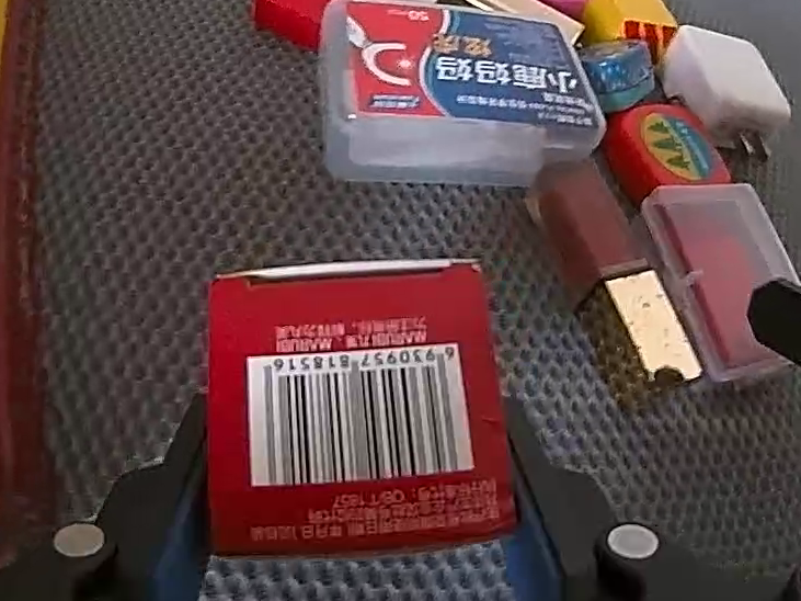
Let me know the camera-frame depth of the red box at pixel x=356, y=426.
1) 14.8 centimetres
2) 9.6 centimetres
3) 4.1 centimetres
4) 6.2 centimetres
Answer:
2)
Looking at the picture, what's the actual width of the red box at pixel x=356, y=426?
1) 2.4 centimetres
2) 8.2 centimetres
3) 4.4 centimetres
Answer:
3)
